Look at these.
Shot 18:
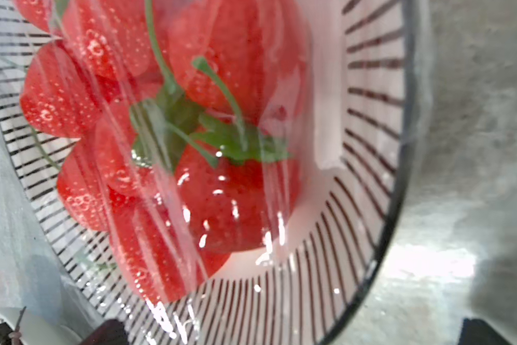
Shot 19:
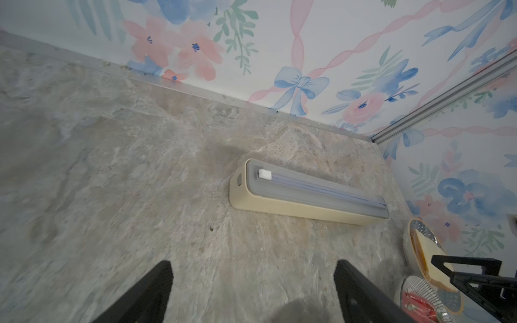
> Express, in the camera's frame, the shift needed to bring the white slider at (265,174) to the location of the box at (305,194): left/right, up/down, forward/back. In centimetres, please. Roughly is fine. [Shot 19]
6 cm to the right, 3 cm down, 4 cm forward
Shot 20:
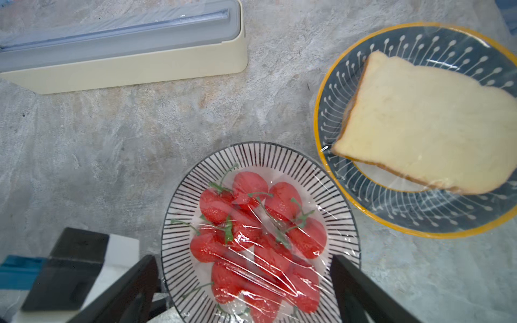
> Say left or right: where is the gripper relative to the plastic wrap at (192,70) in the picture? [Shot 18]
right
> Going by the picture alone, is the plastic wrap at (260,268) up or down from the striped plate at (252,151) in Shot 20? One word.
down
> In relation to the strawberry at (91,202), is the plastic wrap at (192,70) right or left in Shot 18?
right
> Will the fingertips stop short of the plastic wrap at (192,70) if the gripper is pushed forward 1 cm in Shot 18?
yes
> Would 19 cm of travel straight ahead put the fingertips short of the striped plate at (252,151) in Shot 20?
no
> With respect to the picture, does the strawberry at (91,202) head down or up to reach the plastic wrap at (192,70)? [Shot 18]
up
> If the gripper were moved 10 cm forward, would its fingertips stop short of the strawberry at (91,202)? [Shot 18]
no
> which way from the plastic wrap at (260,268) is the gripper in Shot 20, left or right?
left
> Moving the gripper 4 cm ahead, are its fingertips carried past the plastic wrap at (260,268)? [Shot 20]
no
